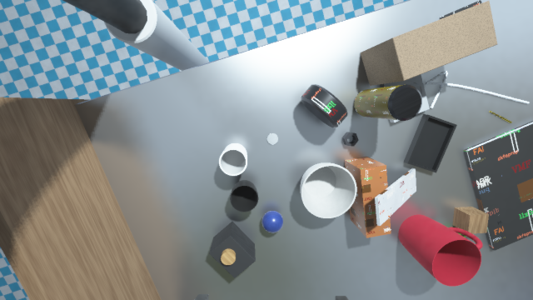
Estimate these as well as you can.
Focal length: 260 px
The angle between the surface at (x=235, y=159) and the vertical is 90 deg.
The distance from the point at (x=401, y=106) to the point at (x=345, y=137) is 14 cm.
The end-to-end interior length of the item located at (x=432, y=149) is 9 cm.
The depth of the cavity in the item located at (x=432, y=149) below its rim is 1 cm.
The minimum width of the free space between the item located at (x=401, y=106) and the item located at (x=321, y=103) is 3 cm.
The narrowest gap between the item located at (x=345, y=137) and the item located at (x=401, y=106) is 4 cm.
